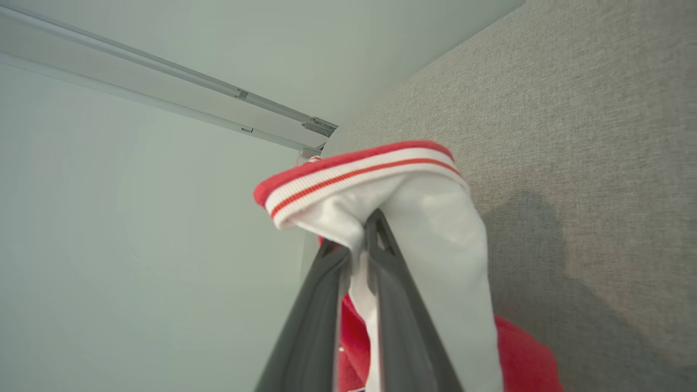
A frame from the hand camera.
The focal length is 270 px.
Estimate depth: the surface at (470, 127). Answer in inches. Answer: 9.2in
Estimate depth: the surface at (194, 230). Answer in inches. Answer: 31.2in
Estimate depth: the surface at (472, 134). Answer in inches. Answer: 9.0in
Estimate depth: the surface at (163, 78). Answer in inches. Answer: 31.0in
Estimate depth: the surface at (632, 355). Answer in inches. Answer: 4.8in
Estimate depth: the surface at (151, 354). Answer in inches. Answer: 27.4in
